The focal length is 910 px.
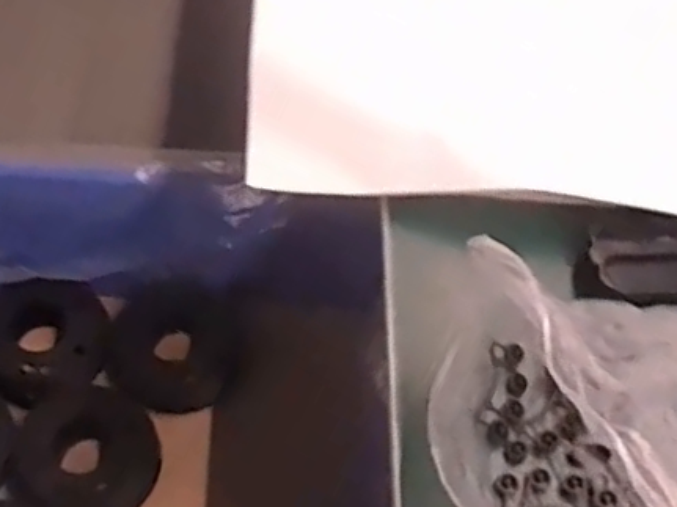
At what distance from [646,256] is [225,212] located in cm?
36.0

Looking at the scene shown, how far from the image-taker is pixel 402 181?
0.596 metres

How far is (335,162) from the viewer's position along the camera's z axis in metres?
0.591

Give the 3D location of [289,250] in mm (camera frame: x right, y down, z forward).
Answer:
(-47, -2, 842)

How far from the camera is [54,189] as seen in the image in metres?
0.771

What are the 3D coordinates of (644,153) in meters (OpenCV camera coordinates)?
(0.202, -0.066, 0.630)

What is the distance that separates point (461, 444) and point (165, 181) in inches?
15.61

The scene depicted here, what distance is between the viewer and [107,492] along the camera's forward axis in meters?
0.815

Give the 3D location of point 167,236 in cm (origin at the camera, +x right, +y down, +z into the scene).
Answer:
(-15.7, -1.5, 82.0)

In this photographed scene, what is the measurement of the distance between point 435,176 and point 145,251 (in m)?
0.343

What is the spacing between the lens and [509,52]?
2.260 ft

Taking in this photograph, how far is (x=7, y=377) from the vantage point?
2.752ft

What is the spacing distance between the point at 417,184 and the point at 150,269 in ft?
1.144

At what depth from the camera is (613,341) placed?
0.456m

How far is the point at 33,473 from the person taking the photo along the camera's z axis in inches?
32.13

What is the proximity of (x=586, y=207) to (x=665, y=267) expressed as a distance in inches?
2.34

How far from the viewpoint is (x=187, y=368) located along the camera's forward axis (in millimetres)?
873

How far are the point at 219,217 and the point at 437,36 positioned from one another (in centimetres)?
24.8
